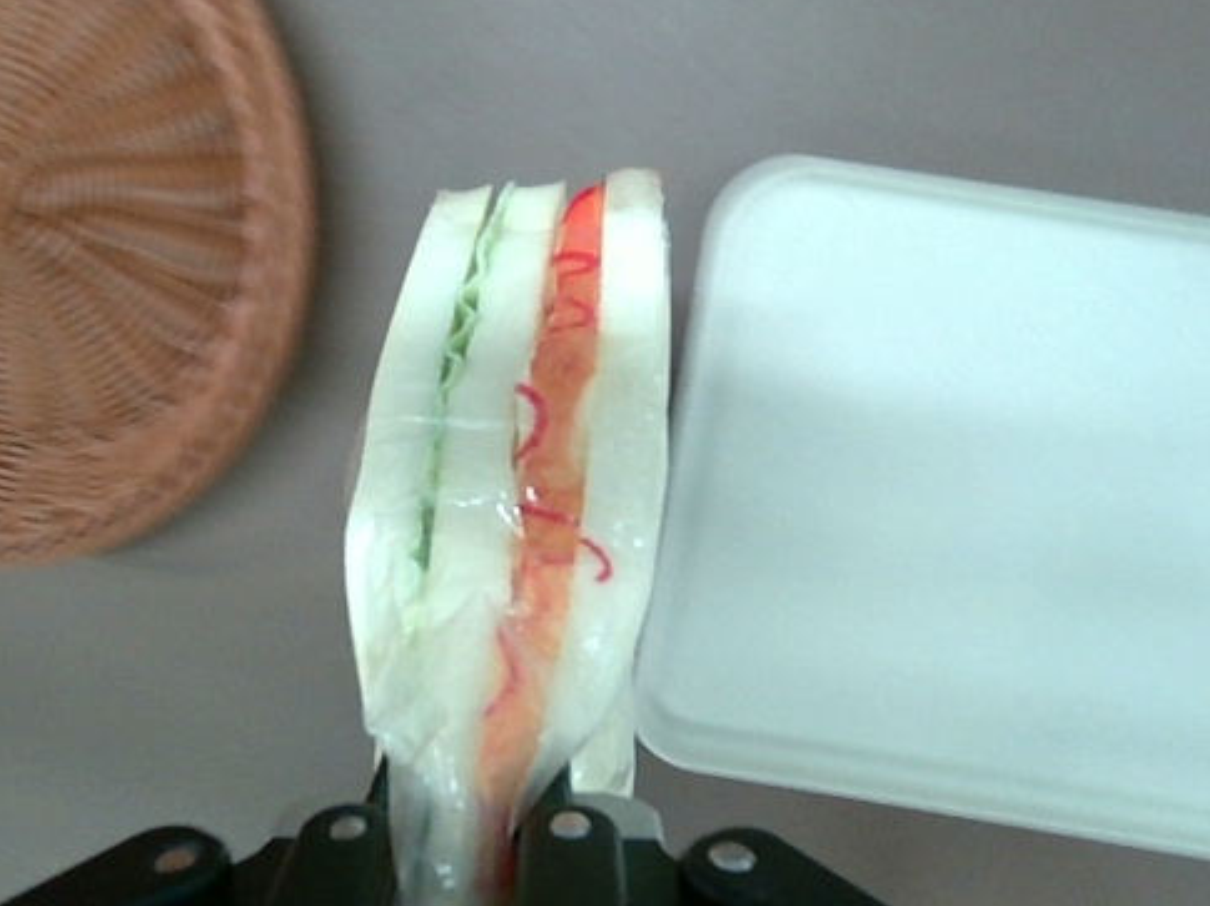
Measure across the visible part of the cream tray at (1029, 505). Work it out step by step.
Real span ≈ 27.1 cm
Opposite edges: (988, 819), (1079, 202)
Span in the image = √((1079 − 988)² + (819 − 202)²) = 624 px
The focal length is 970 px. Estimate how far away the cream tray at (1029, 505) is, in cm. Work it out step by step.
Distance from the camera = focal length × real span ÷ span in the image = 970 × 27.1 ÷ 624 = 42.1 cm
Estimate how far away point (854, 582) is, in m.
0.413
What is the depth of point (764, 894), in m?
0.102
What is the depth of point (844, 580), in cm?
41.3
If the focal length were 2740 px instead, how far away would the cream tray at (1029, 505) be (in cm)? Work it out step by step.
Distance from the camera = focal length × real span ÷ span in the image = 2740 × 27.1 ÷ 624 = 119.0 cm
